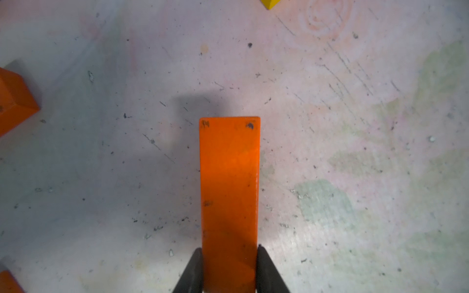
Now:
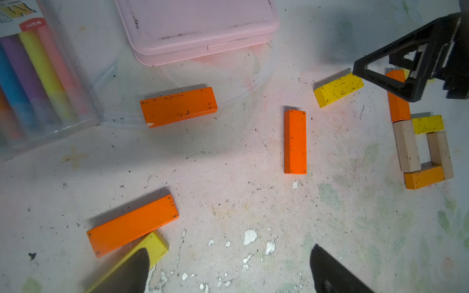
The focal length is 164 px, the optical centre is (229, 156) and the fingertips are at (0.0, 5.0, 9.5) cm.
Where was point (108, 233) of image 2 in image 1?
out of view
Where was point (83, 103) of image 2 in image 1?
out of view
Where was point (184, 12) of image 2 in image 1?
out of view
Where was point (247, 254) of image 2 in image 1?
out of view
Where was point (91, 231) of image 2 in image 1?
out of view
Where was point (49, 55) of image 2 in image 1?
out of view
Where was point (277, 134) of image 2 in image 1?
[171, 110]
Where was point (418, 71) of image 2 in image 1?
out of view
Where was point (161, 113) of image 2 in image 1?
out of view
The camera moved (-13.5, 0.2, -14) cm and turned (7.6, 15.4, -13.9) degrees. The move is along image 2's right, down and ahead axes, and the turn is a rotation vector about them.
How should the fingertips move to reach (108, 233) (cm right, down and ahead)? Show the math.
In image 1: out of view, so can't triangulate
Estimated depth ≈ 17.6 cm
Right of the camera ≈ -13.0 cm
Down from the camera ≈ 7.7 cm
Offset = (right, down, depth) - fingertips = (-13.0, 7.7, 17.6) - (0.0, 5.0, 9.5) = (-13.0, 2.7, 8.1) cm
Would the fingertips close on that exact spot? no
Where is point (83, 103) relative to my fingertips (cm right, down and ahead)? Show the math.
In image 1: out of view, so can't triangulate
Estimated depth ≈ 17.7 cm
Right of the camera ≈ -15.7 cm
Down from the camera ≈ -5.4 cm
Offset = (right, down, depth) - fingertips = (-15.7, -5.4, 17.7) - (0.0, 5.0, 9.5) = (-15.7, -10.4, 8.2) cm
Would the fingertips close on that exact spot? no
